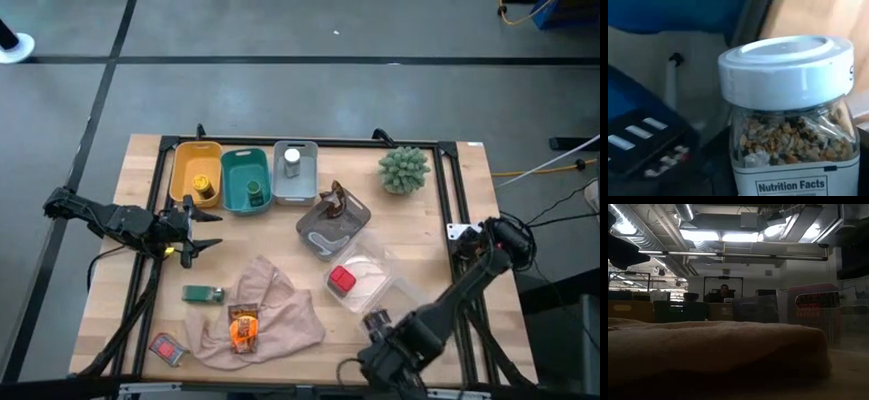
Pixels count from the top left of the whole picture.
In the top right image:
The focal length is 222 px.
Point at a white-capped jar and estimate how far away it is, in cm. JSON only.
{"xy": [787, 129], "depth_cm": 6.4}
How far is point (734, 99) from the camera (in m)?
0.067
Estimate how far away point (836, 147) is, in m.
0.065
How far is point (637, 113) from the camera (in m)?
0.450
